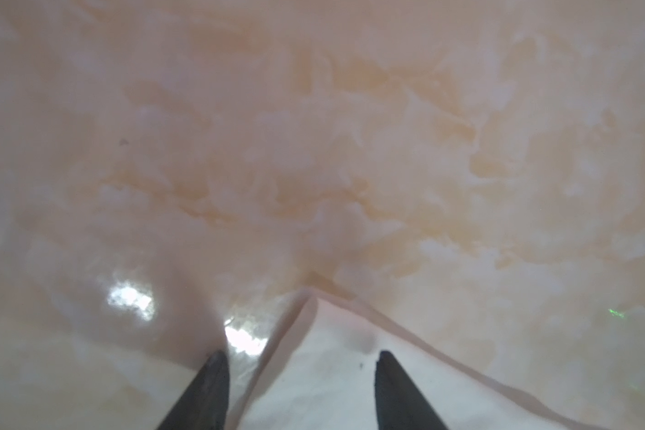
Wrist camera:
<question>How far apart are the jaw tips and the white cloth at 309,423?</question>
<answer>roughly 3cm</answer>
